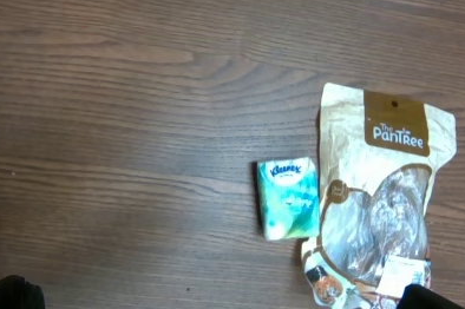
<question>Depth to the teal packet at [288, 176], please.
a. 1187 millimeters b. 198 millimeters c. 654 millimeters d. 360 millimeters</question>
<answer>d</answer>
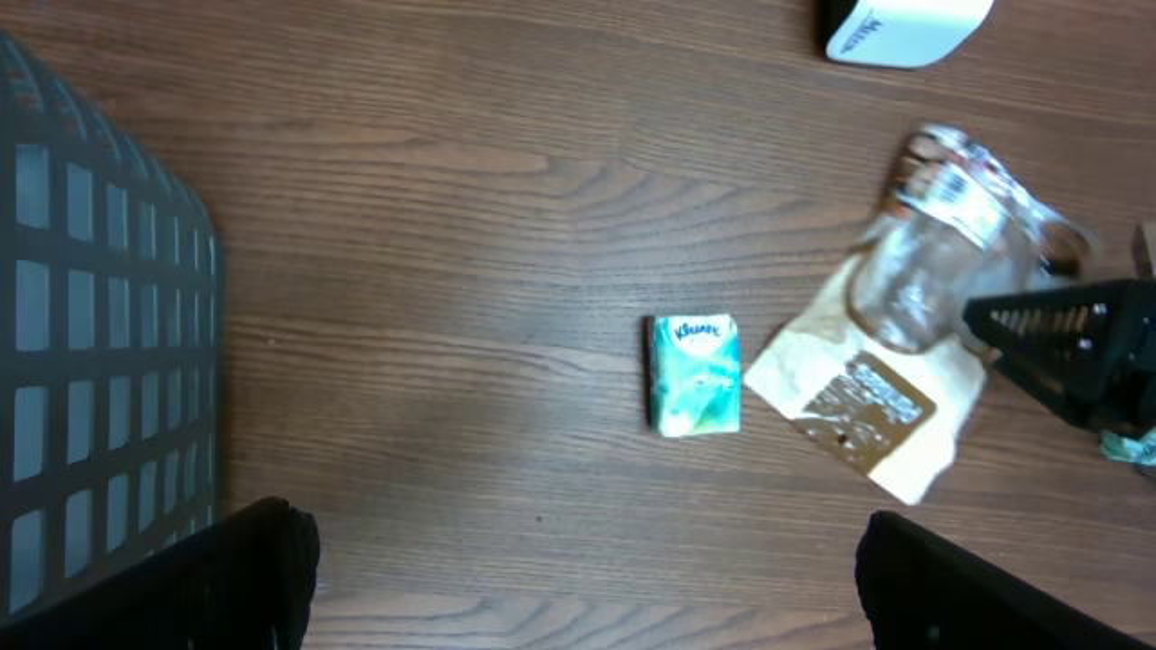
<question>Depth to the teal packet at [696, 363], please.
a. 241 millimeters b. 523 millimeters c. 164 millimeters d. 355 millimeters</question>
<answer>d</answer>
